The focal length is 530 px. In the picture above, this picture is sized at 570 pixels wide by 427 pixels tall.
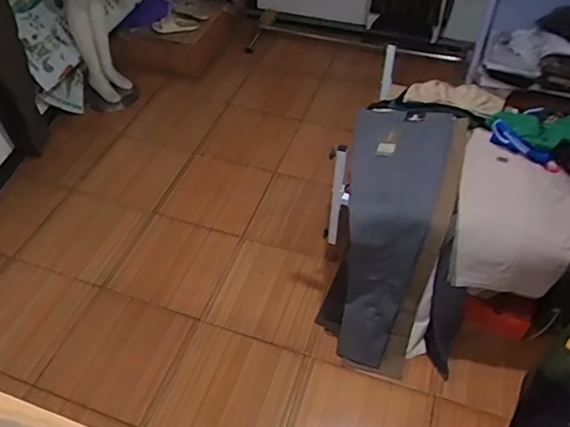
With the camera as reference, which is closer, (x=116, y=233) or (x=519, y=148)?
(x=519, y=148)

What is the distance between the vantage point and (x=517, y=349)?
1812 millimetres

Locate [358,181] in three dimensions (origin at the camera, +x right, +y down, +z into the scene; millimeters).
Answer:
(223, -98, 1629)

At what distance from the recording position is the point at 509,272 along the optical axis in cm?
147.2

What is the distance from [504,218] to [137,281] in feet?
4.017

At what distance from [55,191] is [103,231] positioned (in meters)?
0.298

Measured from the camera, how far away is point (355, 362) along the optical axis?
5.771ft

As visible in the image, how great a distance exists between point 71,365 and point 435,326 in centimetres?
117.9

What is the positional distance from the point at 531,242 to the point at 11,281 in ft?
5.602

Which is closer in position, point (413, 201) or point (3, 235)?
point (413, 201)

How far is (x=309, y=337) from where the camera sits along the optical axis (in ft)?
5.942

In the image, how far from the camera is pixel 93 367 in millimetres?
1715

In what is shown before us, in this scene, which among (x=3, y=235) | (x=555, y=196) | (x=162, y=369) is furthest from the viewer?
(x=3, y=235)

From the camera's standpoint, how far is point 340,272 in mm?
1797

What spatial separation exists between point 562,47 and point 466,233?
1393mm

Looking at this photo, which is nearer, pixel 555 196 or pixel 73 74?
pixel 555 196

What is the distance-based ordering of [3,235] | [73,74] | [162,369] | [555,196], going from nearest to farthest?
[555,196] < [162,369] < [3,235] < [73,74]

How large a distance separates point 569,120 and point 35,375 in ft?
6.070

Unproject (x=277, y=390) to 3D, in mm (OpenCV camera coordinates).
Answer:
(-24, 550, 1687)

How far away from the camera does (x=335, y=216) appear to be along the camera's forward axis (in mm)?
1623

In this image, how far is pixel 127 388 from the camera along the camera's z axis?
166.3 centimetres

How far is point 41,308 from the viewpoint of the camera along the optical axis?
1.838 metres

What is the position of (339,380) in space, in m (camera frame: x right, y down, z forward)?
(0.171, 0.526, 1.719)
